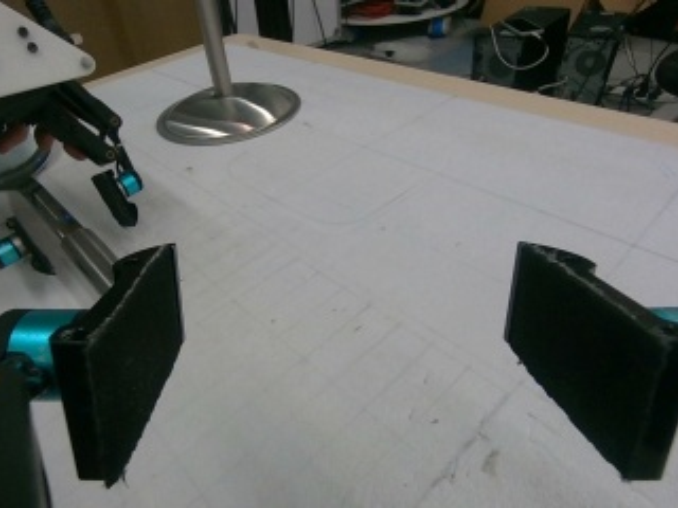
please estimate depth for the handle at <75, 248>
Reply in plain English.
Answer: Around 0.28 meters.
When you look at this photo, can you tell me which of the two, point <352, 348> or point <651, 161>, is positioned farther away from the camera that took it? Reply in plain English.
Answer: I'd go with point <651, 161>.
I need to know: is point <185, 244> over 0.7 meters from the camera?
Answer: no
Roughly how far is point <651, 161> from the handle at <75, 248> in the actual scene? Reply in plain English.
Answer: Approximately 0.39 meters.
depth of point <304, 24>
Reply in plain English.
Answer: 2.41 meters, roughly.
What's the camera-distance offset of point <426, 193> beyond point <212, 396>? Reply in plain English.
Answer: That's about 0.12 meters.
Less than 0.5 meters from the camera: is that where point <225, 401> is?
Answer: yes
